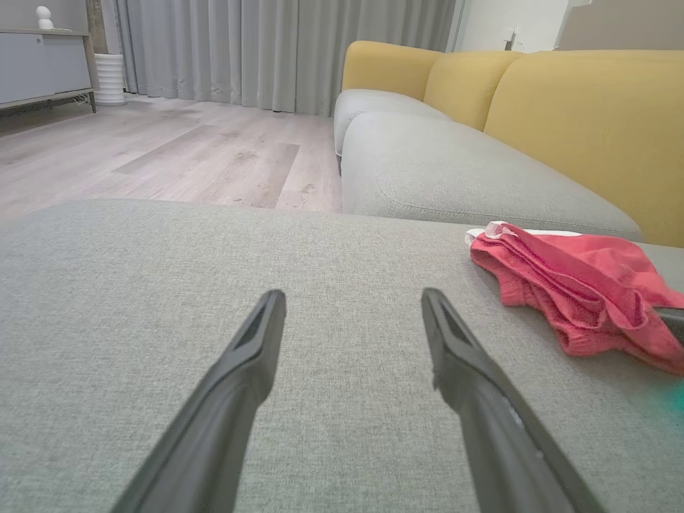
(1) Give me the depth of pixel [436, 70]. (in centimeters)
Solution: 241.2 cm.
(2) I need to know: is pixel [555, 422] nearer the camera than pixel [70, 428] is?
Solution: No.
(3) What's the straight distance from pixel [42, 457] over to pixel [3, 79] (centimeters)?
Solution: 244.6 cm.
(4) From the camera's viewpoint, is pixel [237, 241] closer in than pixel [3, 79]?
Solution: Yes.
